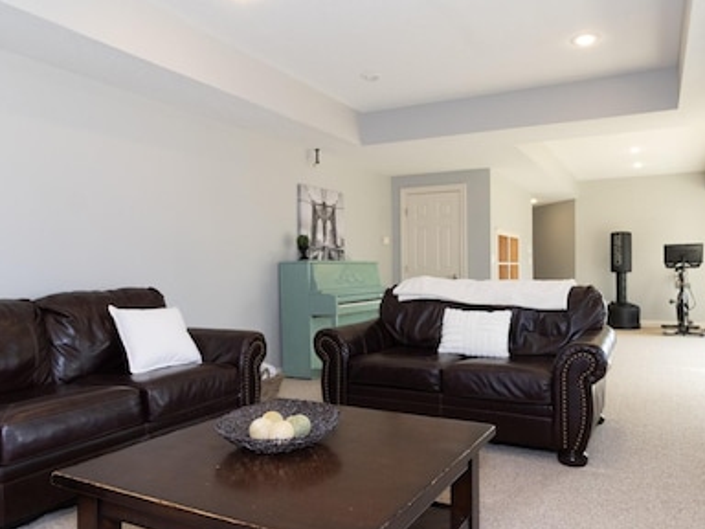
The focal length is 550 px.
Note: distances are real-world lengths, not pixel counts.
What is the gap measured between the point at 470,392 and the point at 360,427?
3.78ft

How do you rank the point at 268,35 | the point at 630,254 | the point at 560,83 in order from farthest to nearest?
the point at 630,254 > the point at 560,83 > the point at 268,35

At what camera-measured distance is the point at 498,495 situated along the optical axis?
2347 millimetres

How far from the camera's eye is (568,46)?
3.64 meters

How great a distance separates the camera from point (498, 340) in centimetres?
329

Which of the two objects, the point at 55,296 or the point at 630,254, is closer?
the point at 55,296

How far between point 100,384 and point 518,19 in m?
3.05

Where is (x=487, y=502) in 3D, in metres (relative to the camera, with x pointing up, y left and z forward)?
(-1.02, -0.58, 2.28)

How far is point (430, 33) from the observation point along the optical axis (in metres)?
3.50

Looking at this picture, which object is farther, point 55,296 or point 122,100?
point 122,100

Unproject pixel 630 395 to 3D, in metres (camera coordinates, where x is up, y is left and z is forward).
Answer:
(-1.03, -2.17, 4.08)

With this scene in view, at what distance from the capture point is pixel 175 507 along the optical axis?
138 cm

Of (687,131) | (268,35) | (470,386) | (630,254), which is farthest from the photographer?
(630,254)

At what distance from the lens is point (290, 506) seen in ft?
4.44

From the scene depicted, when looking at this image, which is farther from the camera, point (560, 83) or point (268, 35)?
point (560, 83)

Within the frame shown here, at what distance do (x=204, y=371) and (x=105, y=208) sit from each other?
1.45 metres

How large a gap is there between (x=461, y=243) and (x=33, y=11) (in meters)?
4.99

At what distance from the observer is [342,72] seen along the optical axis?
13.9 feet

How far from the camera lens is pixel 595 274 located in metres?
9.15

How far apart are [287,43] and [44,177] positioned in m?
1.71

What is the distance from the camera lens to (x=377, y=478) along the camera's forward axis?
151 cm

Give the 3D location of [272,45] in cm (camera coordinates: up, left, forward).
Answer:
(147, 52, 376)

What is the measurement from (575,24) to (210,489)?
3276mm
